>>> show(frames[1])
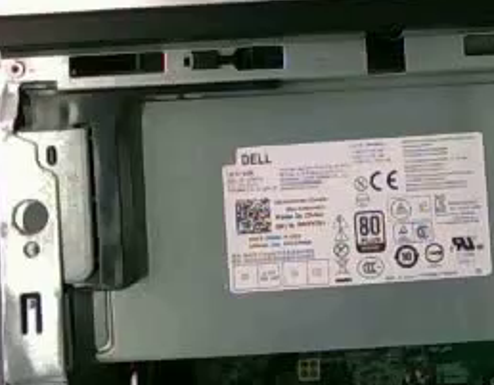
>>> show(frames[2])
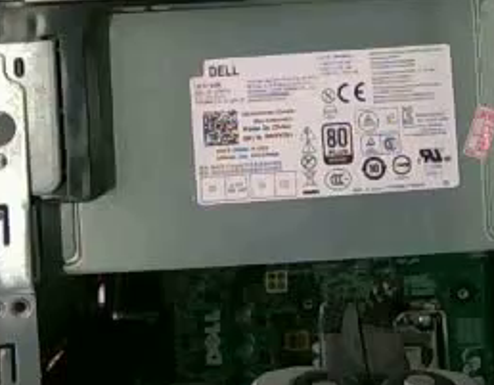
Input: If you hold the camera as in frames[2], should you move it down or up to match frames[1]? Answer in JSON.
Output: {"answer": "up"}
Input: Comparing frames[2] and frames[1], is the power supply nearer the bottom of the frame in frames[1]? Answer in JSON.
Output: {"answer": "yes"}
